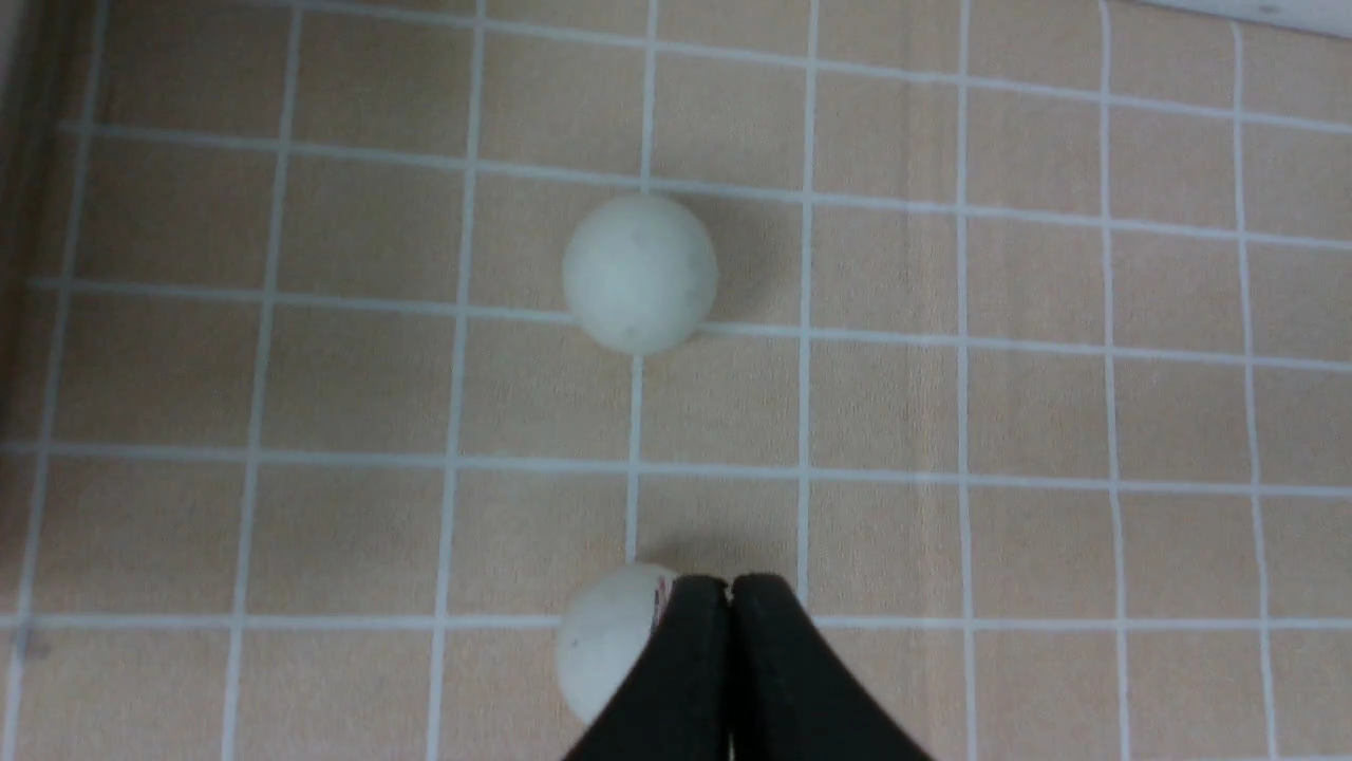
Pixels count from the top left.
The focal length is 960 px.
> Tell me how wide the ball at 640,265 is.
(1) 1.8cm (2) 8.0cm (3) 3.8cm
3
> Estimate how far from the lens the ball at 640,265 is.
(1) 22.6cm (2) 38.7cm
1
